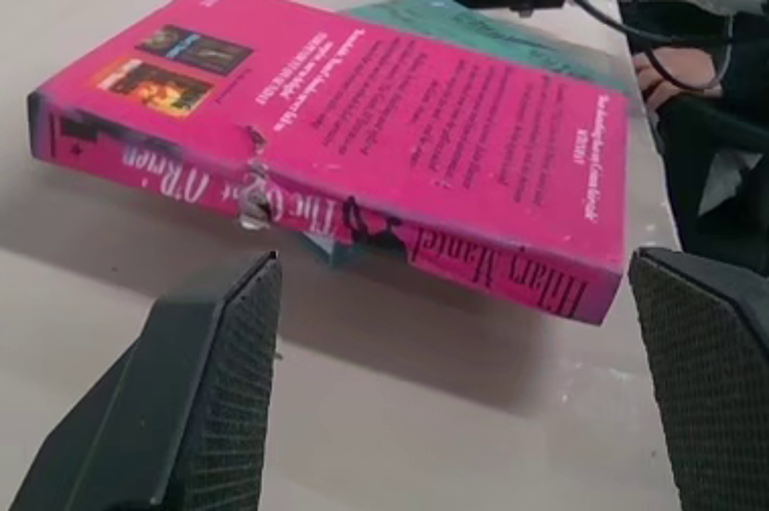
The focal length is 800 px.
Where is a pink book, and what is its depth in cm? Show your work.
Location: (250, 106)
Edge pixels: (87, 56), (624, 214)
Span in the image = sqrt((624 - 87)^2 + (214 - 56)^2) = 560 px
Real span: about 22.1 cm
Depth = focal length * real span / span in the image = 800 * 22.1 / 560 = 31.6 cm
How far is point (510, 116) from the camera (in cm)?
34.7
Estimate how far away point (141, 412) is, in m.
0.07
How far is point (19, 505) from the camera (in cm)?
6.2
